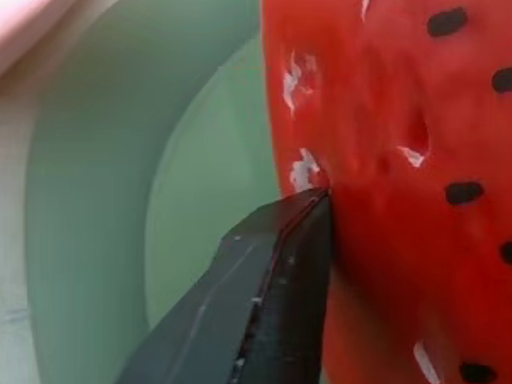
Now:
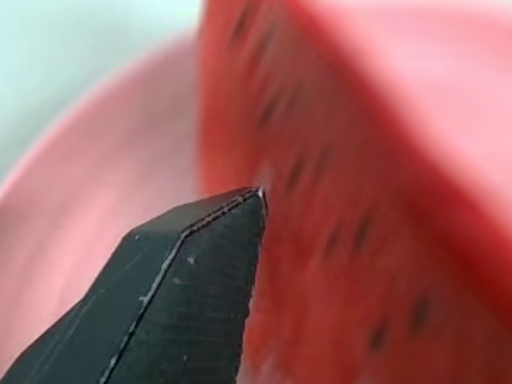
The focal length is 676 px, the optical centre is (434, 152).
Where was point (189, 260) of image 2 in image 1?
on the gripper
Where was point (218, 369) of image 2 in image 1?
on the gripper
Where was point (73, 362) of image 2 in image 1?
on the gripper
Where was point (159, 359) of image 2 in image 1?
on the gripper
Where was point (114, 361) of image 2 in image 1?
on the gripper
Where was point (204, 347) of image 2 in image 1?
on the gripper
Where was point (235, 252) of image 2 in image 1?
on the gripper
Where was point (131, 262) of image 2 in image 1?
on the gripper
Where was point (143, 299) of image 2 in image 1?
on the gripper
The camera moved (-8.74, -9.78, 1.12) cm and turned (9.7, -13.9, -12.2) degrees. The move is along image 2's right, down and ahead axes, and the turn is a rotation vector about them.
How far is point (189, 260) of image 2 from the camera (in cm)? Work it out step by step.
In image 1: it moves with the camera, so can't triangulate
Depth ≈ 7.5 cm
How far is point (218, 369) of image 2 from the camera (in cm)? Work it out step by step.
In image 1: it moves with the camera, so can't triangulate
Depth ≈ 8.2 cm
